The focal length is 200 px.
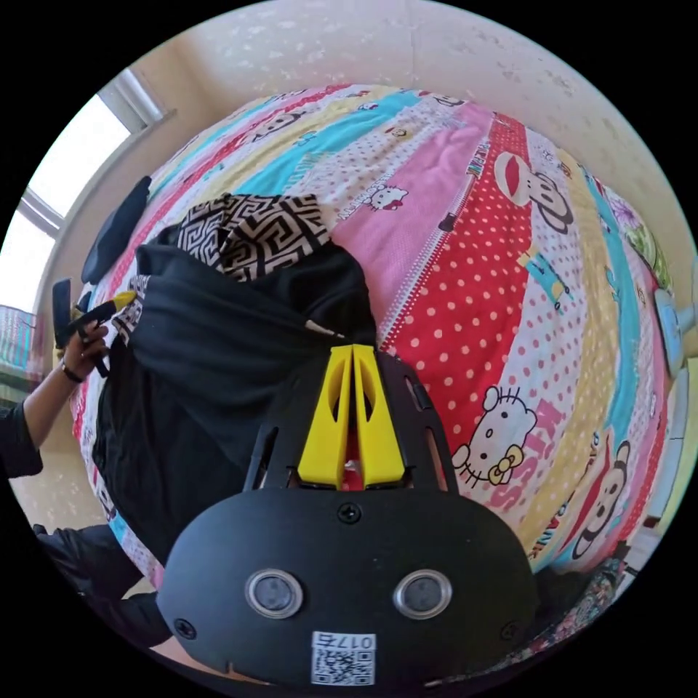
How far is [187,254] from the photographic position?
180 millimetres

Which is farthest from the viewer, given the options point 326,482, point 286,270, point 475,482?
point 286,270

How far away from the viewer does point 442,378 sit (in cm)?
14.8

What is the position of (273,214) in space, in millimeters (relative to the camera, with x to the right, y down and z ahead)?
(-74, -139, 163)

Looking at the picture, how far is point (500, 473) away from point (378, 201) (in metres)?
0.305

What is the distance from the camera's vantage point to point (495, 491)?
122mm

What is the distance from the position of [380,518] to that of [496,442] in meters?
0.147

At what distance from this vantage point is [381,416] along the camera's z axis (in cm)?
7.8

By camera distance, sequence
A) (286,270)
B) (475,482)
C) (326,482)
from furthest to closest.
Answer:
(286,270), (475,482), (326,482)

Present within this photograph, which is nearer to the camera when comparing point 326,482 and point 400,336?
point 326,482

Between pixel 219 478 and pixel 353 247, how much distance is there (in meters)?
0.265

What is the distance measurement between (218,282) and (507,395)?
0.286 m

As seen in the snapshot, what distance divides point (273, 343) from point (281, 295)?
0.045 metres

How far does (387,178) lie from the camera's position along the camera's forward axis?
20.7 cm

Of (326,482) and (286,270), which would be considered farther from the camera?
(286,270)

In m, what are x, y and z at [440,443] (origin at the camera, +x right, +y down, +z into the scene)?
(0.035, 0.033, 0.068)

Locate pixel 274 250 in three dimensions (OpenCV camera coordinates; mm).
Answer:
(-75, -107, 182)

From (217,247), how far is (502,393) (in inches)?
12.36

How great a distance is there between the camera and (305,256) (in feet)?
0.583

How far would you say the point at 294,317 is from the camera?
16.3 cm

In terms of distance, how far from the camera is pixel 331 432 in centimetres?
7.2

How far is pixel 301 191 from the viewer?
0.210 m
